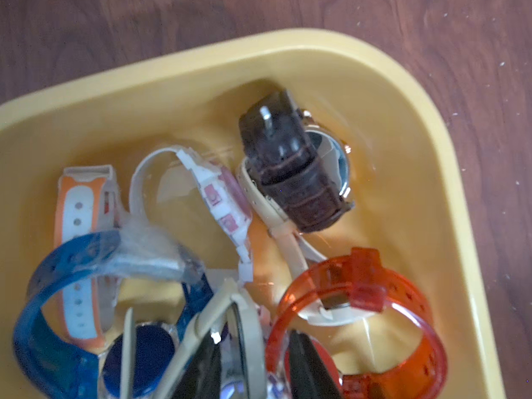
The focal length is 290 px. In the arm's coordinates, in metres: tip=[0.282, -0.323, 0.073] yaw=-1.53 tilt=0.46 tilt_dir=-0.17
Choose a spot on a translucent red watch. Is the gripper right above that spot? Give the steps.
Translucent red watch: at (387, 396)
Spot straight below the gripper: (259, 339)
Error right in the picture ~ 0.059 m
Error up in the picture ~ -0.040 m
Picture right, in the arm's axes = (cos(yaw), sin(yaw)) = (cos(-1.53), sin(-1.53)) = (0.041, -0.999)
Picture up, in the arm's axes = (-sin(yaw), cos(yaw)) = (0.999, 0.041)
Move = error right * picture right + error up * picture up = 0.059 * (0.041, -0.999) + (-0.040) * (0.999, 0.041) = (-0.038, -0.061) m
Target = tip + move = (0.282, -0.323) + (-0.038, -0.061) = (0.244, -0.384) m
Length of the move = sqrt((-0.038)**2 + (-0.061)**2) = 0.072 m
Lined up (within 0.02 m)? 0.072 >= 0.02, so no
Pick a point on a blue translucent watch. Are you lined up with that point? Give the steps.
Blue translucent watch: at (134, 251)
Spot straight below the gripper: (259, 339)
Error right in the picture ~ -0.043 m
Error up in the picture ~ 0.027 m
Picture right, in the arm's axes = (cos(yaw), sin(yaw)) = (cos(-1.53), sin(-1.53)) = (0.041, -0.999)
Picture up, in the arm's axes = (-sin(yaw), cos(yaw)) = (0.999, 0.041)
Move = error right * picture right + error up * picture up = -0.043 * (0.041, -0.999) + 0.027 * (0.999, 0.041) = (0.025, 0.044) m
Target = tip + move = (0.282, -0.323) + (0.025, 0.044) = (0.307, -0.279) m
Length of the move = sqrt(0.025**2 + 0.044**2) = 0.051 m
Lined up (within 0.02 m)? 0.051 >= 0.02, so no
